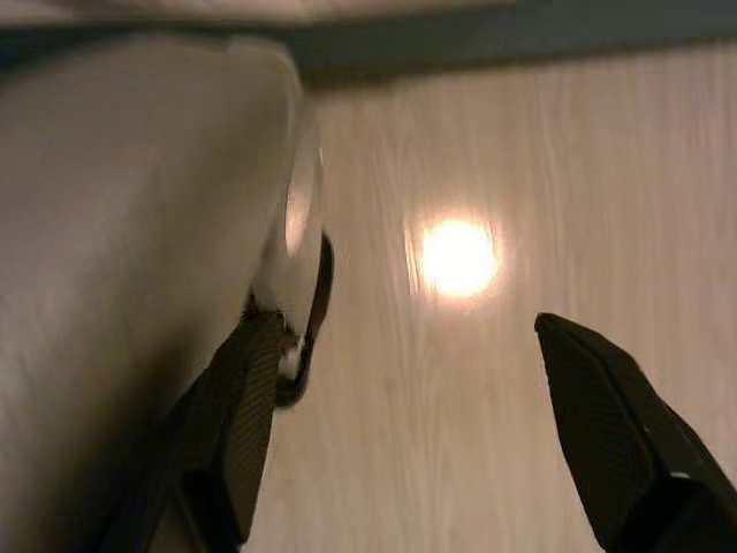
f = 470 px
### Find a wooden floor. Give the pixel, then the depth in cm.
(462, 381), 54.6 cm

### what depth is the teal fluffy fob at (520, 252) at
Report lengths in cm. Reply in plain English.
The camera can't see the teal fluffy fob from here.

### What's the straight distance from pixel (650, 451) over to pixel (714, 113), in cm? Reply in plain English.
roughly 59.4 cm

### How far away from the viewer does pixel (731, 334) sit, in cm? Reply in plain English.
Approximately 56.7 cm.

